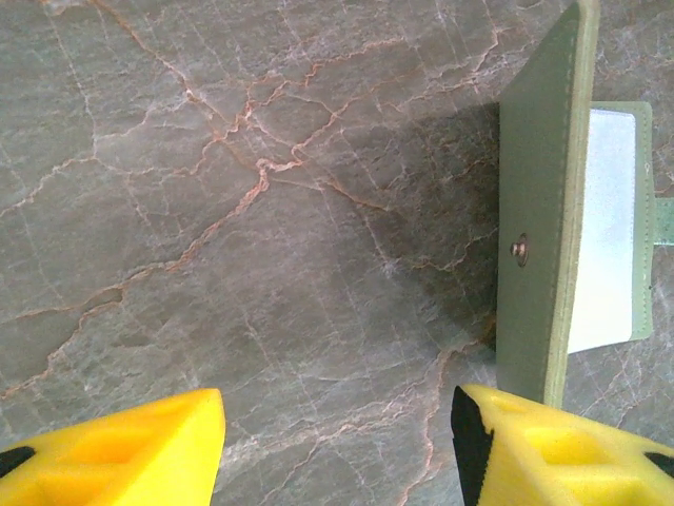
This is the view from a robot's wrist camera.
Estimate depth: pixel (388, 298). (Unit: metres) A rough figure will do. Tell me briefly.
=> Pixel (388, 298) appears at a camera distance of 0.14 metres.
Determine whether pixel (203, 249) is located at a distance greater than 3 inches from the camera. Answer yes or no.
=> yes
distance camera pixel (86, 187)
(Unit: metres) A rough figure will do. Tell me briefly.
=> Measured from the camera, pixel (86, 187) is 0.11 metres away.
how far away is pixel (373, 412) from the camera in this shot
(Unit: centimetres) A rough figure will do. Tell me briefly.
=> The depth of pixel (373, 412) is 14 centimetres.
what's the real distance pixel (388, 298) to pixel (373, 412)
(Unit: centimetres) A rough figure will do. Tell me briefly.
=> The 3D distance between pixel (388, 298) and pixel (373, 412) comes to 4 centimetres.
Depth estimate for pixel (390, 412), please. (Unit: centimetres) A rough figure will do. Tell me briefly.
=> Seen from the camera, pixel (390, 412) lies at a depth of 15 centimetres.
